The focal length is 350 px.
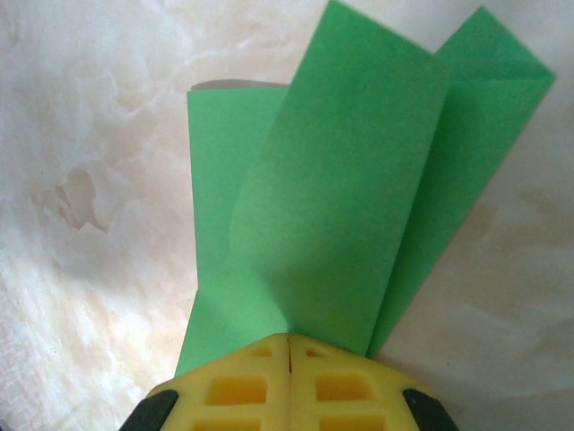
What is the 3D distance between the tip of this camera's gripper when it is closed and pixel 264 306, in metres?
0.014

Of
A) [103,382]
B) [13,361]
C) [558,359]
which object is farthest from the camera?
[13,361]

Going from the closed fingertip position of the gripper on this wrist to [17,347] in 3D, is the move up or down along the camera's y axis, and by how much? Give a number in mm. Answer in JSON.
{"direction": "down", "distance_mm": 67}

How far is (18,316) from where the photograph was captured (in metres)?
0.258

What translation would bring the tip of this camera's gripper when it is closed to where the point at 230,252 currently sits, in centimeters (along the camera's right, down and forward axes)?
(-1.6, -2.6, 0.4)

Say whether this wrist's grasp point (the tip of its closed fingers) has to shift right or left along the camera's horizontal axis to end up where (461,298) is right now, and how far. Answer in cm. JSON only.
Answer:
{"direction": "right", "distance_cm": 3.1}

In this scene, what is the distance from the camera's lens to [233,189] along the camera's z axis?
91 millimetres

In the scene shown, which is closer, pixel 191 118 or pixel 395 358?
pixel 395 358

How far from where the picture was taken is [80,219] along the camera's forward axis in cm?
15.6

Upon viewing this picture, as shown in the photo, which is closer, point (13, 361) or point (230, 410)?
point (230, 410)

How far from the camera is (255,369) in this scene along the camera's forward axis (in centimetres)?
7.2

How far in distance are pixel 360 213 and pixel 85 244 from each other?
0.138 meters

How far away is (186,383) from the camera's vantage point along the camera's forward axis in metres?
0.066

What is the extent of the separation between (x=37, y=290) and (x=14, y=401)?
20.2 cm

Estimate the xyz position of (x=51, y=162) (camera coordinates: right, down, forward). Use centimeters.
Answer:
(-10.8, -2.6, 16.1)

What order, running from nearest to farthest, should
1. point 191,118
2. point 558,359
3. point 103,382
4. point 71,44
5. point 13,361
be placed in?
point 558,359, point 191,118, point 71,44, point 103,382, point 13,361

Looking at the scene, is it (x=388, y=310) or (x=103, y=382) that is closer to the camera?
(x=388, y=310)

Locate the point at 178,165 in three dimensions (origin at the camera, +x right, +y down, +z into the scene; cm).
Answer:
(-3.3, -1.6, 10.5)

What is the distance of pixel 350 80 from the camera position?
66 mm

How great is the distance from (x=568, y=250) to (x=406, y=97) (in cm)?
3.5

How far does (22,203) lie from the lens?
0.648 ft

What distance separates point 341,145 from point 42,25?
0.461 feet

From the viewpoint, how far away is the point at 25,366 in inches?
10.98

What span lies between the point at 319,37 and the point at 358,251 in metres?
0.043

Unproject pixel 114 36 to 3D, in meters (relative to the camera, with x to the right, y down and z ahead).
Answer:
(-0.055, -0.058, 0.110)

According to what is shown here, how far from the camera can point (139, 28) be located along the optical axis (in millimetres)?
102
